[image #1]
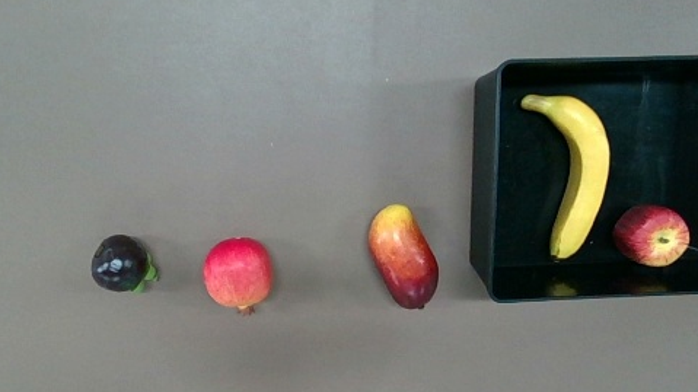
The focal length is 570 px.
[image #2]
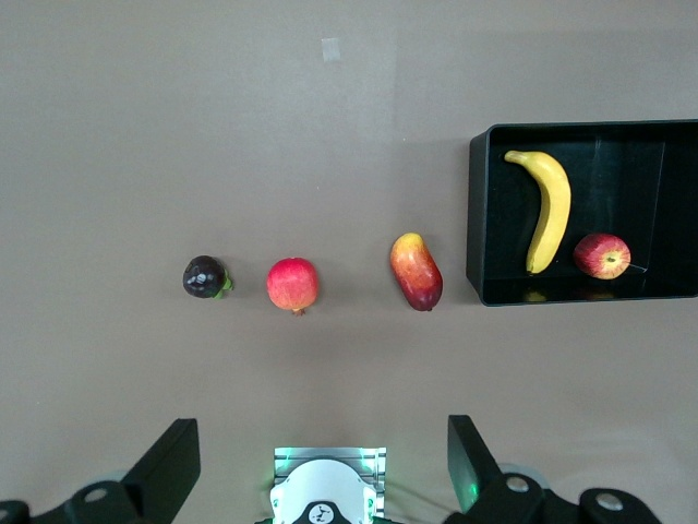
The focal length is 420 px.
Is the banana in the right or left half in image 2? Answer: right
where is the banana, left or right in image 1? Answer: right
